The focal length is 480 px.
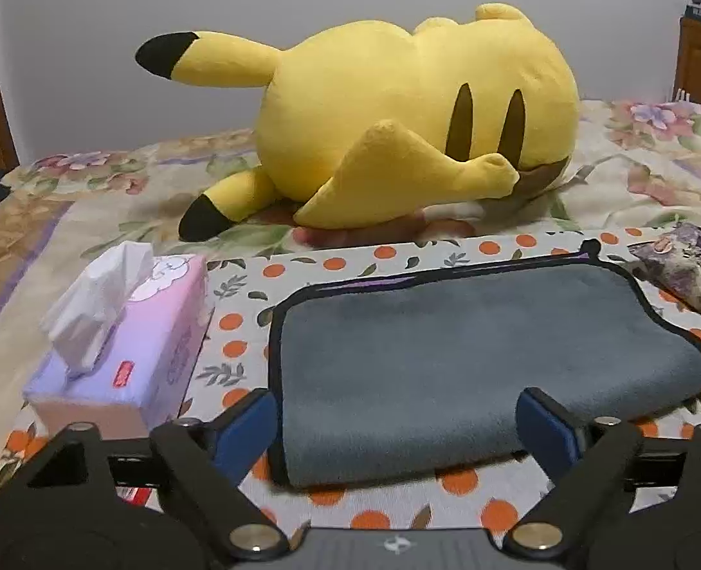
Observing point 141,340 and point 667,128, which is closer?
point 141,340

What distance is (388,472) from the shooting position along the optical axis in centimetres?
25.3

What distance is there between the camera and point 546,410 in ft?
0.395

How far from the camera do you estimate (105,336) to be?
0.268 metres

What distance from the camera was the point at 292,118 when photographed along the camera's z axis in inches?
18.96

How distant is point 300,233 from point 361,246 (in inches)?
2.99

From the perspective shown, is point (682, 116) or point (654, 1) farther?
point (654, 1)

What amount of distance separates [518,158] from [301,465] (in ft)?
1.363

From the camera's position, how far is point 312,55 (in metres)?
0.484

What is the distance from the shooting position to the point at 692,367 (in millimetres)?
262

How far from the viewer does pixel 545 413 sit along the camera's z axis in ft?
0.393

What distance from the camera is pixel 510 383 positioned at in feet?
0.947

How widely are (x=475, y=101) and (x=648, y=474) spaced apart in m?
0.479

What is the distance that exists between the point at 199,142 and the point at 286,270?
50.2 centimetres

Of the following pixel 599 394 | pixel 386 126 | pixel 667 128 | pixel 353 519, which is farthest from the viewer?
pixel 667 128

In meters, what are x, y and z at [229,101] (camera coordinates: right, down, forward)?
(-0.419, -0.617, 1.506)

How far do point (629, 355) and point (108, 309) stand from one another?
34.7 centimetres

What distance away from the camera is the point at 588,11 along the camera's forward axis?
4.434 feet

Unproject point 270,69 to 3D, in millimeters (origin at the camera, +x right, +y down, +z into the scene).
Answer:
(-93, -238, 490)

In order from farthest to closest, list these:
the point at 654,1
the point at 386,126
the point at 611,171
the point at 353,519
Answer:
the point at 654,1 > the point at 611,171 > the point at 386,126 > the point at 353,519

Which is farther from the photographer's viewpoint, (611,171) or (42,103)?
(42,103)

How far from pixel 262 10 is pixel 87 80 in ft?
2.198

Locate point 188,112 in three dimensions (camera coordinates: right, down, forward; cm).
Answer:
(-56.8, -58.9, 151.3)
